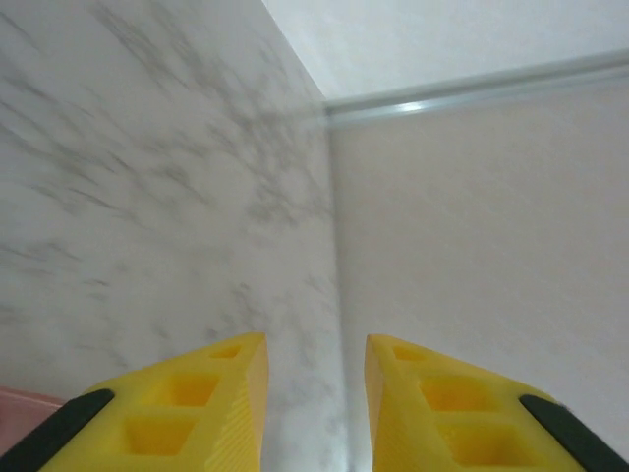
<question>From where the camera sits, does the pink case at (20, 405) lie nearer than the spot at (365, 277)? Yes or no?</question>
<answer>yes</answer>
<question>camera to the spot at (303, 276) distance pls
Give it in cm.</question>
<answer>Approximately 53.0 centimetres.</answer>
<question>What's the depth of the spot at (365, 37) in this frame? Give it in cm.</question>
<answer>Somewhere near 54.7 centimetres.</answer>
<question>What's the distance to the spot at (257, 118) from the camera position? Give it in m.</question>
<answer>Depth: 0.414 metres.</answer>
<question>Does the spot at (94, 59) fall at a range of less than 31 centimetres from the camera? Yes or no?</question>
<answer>yes</answer>
